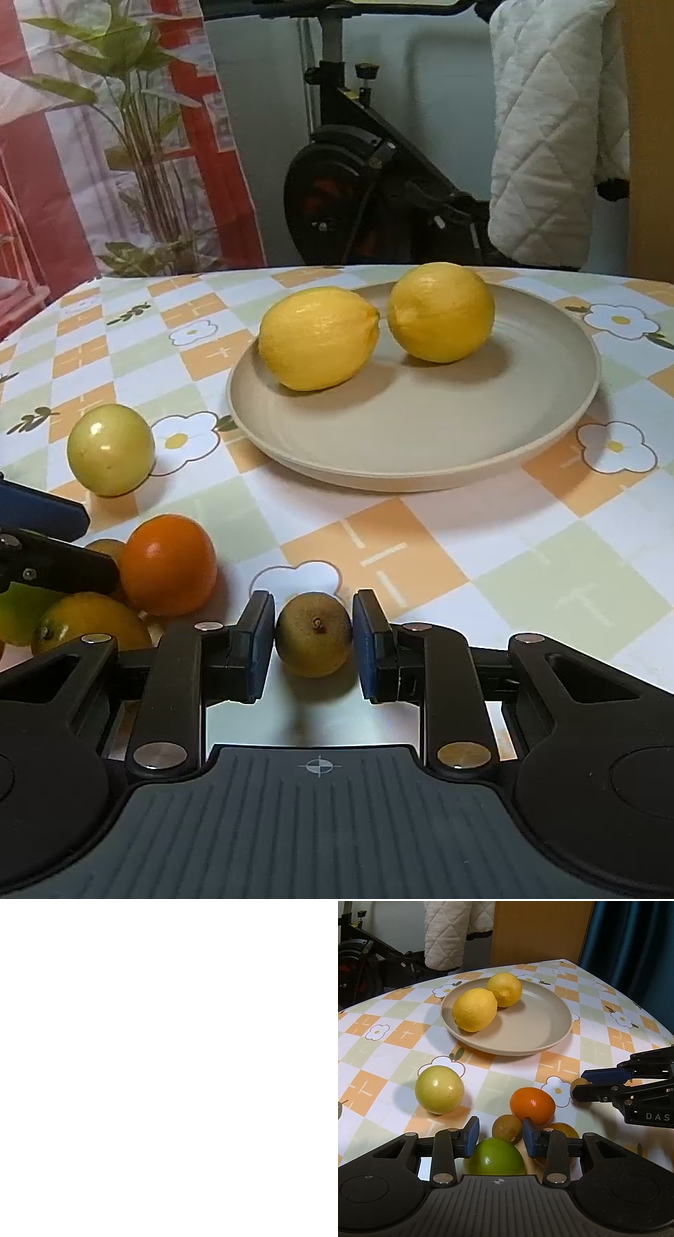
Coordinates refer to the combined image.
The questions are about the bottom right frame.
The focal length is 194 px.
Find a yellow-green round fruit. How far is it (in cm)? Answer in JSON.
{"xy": [439, 1089], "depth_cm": 16.4}
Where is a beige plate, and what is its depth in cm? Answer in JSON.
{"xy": [545, 1030], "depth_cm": 27.9}
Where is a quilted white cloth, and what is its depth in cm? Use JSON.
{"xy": [453, 932], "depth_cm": 56.1}
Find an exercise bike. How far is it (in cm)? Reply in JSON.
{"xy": [357, 971], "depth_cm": 75.2}
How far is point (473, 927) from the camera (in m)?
0.599
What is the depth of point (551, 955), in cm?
55.9
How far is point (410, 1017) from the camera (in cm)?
28.7
